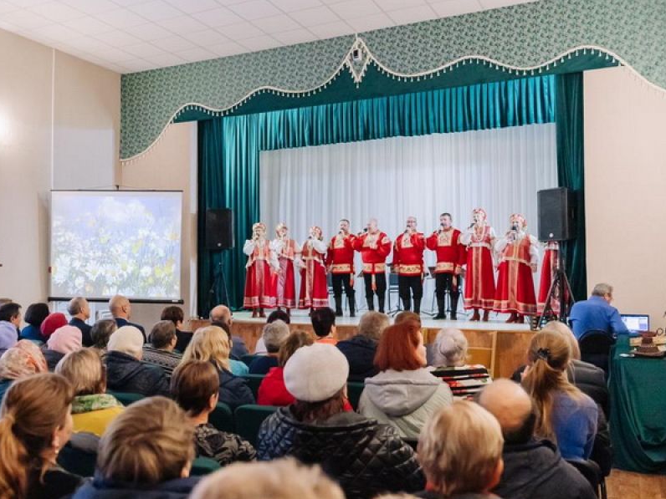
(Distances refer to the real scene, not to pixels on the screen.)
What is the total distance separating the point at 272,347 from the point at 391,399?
5.80 feet

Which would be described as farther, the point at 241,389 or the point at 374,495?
the point at 241,389

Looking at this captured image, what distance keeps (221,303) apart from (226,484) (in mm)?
8922

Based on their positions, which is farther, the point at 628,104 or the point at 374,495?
the point at 628,104

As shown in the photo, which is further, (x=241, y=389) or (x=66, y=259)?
(x=66, y=259)

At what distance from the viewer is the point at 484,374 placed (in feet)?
11.1

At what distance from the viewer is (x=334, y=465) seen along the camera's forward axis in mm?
2031

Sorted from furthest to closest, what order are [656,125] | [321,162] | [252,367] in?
[321,162]
[656,125]
[252,367]

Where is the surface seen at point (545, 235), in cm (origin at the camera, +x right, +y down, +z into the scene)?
(208, -14, 732)

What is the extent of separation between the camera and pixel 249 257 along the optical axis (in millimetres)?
9206

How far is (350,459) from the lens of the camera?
80.0 inches

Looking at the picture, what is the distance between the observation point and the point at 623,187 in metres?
7.29

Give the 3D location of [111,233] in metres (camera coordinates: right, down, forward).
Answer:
(-2.70, -0.19, 8.70)

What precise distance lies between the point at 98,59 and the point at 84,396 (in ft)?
25.1

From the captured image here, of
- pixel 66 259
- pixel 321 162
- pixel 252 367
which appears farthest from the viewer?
pixel 321 162

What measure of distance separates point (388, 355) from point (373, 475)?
82 centimetres

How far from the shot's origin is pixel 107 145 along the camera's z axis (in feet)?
31.4

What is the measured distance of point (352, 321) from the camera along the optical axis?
27.4 ft

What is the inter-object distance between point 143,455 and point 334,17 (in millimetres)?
7187

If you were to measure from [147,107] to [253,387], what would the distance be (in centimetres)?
695

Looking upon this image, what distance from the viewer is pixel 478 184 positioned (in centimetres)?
959

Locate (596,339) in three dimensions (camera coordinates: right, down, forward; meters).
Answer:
(1.94, 0.67, 5.54)

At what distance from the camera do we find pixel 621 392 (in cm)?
487
